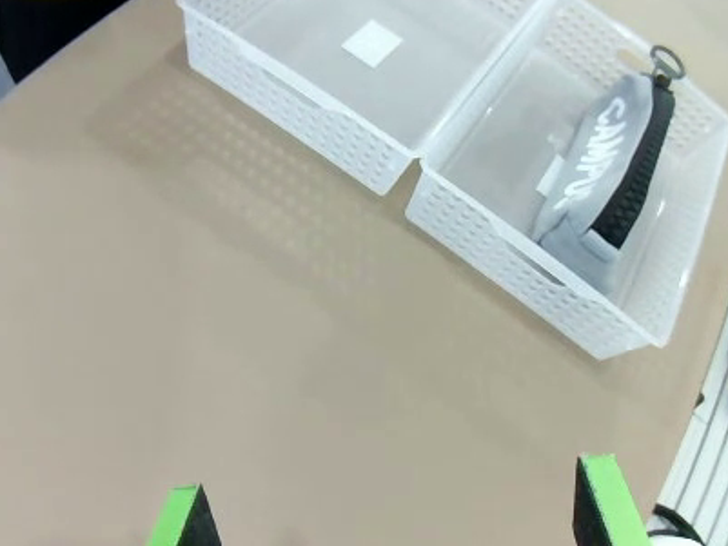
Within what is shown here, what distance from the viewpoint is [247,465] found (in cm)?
39.7

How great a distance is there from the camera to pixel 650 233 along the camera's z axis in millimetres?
560

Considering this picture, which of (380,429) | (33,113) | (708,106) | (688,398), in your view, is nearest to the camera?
(380,429)

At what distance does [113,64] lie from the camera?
19.45 inches

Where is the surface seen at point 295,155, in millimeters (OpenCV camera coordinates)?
(-52, -91, 500)

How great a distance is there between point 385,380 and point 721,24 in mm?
717

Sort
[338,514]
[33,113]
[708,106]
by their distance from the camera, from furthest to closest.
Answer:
[708,106], [33,113], [338,514]

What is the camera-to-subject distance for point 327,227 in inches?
18.93

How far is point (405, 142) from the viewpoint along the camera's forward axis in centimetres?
53.0

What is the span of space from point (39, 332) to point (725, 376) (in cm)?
71.8

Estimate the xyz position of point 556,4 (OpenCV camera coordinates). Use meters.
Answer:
(0.185, -0.257, 0.579)

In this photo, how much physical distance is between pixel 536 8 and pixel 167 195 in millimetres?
355

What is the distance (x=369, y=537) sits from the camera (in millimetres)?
398

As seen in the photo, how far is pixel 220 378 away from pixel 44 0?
0.493 m

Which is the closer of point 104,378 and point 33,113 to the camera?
point 104,378

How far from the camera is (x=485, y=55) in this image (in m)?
0.599

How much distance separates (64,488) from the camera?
36.0 centimetres

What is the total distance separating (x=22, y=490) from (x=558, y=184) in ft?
1.547

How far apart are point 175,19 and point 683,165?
1.621ft

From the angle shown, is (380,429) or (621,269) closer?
(380,429)

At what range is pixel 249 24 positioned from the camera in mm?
541

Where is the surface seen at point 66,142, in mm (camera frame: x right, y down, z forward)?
(-222, -100, 455)
